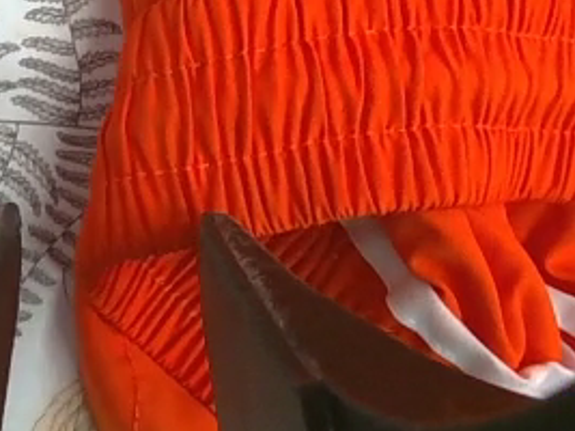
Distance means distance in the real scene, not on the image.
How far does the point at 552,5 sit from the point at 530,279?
5.2cm

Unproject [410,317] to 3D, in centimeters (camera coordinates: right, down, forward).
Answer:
(2.2, 1.8, 16.5)

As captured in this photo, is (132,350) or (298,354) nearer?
(298,354)

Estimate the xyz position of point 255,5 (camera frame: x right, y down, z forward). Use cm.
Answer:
(-0.6, -3.7, 14.9)

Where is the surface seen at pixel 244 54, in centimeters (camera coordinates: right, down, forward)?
(-0.8, -2.8, 15.0)

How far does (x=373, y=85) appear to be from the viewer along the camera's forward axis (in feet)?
0.505

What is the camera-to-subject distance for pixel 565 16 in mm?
171

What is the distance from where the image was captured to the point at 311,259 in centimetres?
17.6

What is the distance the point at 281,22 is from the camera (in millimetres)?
150

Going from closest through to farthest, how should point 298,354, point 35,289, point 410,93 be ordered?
1. point 298,354
2. point 410,93
3. point 35,289

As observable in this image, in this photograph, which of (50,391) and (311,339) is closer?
(311,339)

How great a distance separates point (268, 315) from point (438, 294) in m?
0.073

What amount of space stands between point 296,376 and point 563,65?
4.43 inches

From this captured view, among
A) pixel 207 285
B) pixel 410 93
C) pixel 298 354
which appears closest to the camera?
pixel 298 354

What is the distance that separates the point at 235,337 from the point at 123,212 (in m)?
0.058

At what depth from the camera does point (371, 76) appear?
15.4 centimetres

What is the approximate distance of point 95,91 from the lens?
175 millimetres

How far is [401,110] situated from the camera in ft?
0.510

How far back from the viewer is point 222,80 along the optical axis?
0.152 metres

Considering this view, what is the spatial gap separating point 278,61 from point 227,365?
5.9 cm

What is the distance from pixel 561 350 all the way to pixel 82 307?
3.65 inches

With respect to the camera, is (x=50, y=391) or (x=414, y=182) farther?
(x=50, y=391)

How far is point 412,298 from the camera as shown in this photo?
16.4 cm
